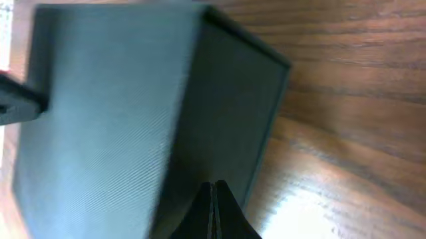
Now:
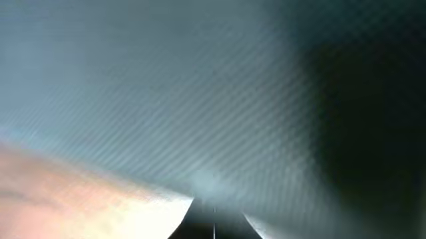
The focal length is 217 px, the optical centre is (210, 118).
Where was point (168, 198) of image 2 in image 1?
out of view
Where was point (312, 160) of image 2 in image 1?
out of view
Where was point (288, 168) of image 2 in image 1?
out of view
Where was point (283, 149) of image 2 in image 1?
out of view
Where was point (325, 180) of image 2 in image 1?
out of view
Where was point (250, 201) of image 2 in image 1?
out of view
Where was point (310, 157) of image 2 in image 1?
out of view
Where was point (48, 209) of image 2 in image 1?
out of view
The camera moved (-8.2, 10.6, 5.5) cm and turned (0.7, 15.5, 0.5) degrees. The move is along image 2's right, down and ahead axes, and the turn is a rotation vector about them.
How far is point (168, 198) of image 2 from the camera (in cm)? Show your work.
In image 1: out of view, so can't triangulate
Depth by eye ~ 12.7 cm
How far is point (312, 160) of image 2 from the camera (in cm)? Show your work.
In image 1: out of view, so can't triangulate
Depth by eye ~ 10.7 cm
